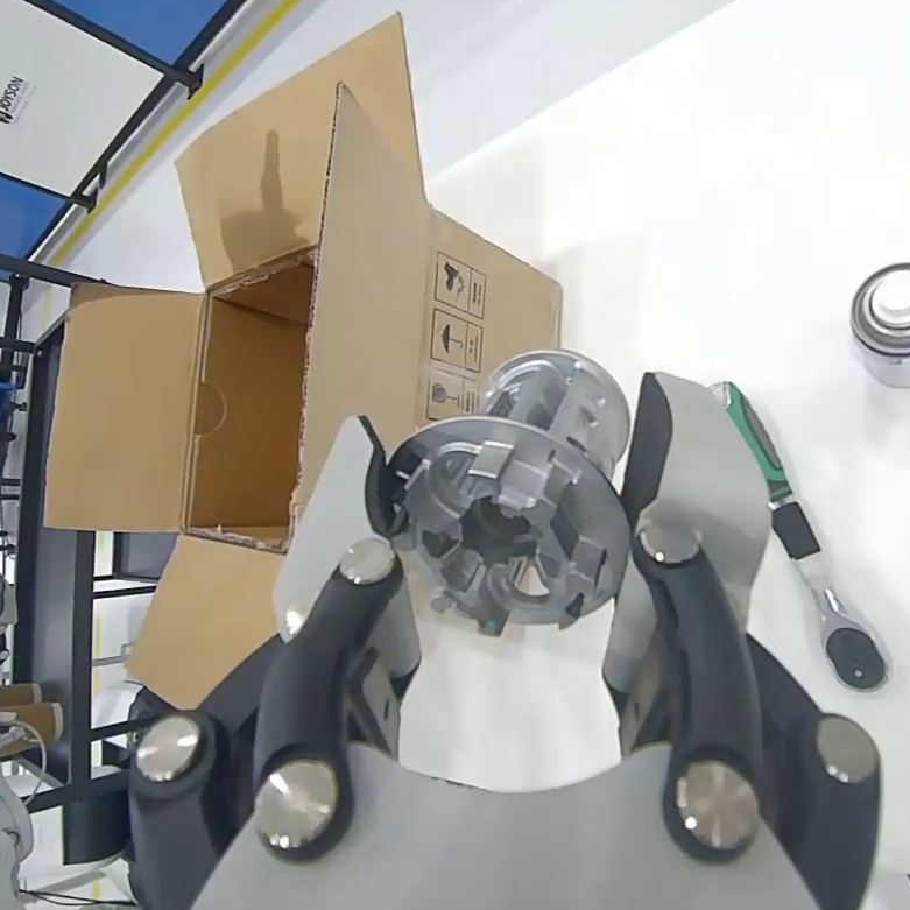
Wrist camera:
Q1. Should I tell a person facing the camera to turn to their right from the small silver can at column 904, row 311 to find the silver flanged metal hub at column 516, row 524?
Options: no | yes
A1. yes

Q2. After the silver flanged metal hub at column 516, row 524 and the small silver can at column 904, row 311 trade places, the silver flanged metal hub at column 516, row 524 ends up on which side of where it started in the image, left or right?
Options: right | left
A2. right

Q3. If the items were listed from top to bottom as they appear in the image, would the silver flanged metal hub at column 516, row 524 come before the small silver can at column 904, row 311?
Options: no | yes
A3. no

